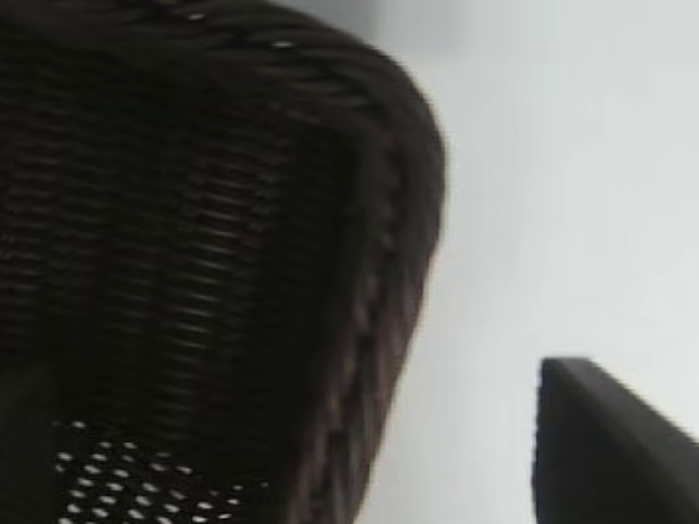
How much distance separates the camera from the surface at column 175, row 300?
(A) 59.5 cm
(B) 195.1 cm
(C) 32.8 cm
(D) 107.7 cm
Answer:
C
Which one's further back, the surface at column 463, row 324 or the surface at column 320, row 28?
(A) the surface at column 463, row 324
(B) the surface at column 320, row 28
Answer:
A
Give me the depth of the surface at column 398, row 483.
(A) 98.4 cm
(B) 18.7 cm
(C) 56.6 cm
(D) 32.6 cm
Answer:
D
From the camera, how far is the surface at column 16, row 46?
(A) 165.6 cm
(B) 56.2 cm
(C) 96.4 cm
(D) 32.7 cm
Answer:
D
How far is the surface at column 241, row 314 from me, looking through this camera?
(A) 21.4 cm
(B) 32.5 cm
Answer:
B
